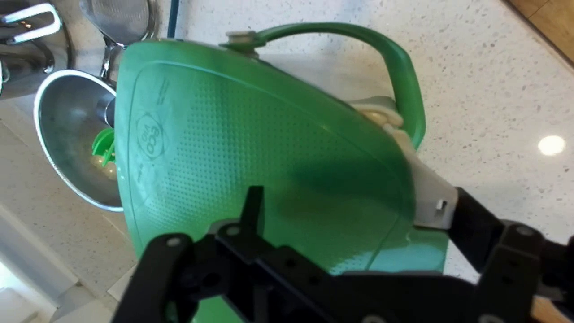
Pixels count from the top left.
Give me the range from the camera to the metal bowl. I'd estimate 477 mm.
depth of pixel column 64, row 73 403 mm from the camera.
